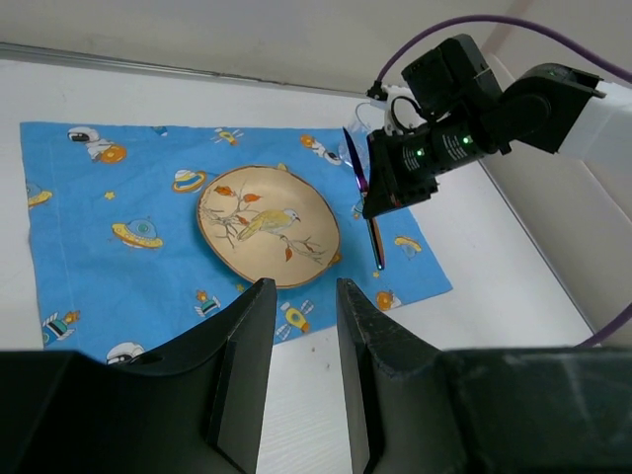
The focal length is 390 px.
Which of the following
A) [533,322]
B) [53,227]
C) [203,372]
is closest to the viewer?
[203,372]

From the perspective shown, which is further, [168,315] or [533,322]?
[533,322]

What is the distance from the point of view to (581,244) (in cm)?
77.3

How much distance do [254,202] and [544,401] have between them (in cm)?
53.6

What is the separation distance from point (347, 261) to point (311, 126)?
284 mm

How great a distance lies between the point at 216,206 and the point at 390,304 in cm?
28.1

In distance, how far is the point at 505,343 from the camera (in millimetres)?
615

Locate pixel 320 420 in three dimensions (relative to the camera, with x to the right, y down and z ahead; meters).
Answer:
(0.002, 0.200, 0.434)

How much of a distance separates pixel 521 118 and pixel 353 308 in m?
0.33

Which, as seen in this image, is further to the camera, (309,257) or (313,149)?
(313,149)

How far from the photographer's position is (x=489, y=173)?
0.89 meters

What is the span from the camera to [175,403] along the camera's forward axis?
0.05 meters

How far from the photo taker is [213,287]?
0.46 metres

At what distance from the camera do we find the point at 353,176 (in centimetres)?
67.8

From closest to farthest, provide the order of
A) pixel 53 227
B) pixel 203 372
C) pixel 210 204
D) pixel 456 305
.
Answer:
pixel 203 372, pixel 53 227, pixel 210 204, pixel 456 305

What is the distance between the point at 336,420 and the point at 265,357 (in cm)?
35.4

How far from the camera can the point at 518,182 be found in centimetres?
87.1

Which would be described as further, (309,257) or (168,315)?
(309,257)

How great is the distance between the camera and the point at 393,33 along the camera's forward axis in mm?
772

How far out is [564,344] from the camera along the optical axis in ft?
2.20

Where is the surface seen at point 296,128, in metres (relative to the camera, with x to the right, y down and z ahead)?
(-0.039, -0.203, 0.690)

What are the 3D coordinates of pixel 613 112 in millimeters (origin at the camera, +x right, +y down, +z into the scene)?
(241, -107, 312)

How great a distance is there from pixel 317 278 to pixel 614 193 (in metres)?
0.60
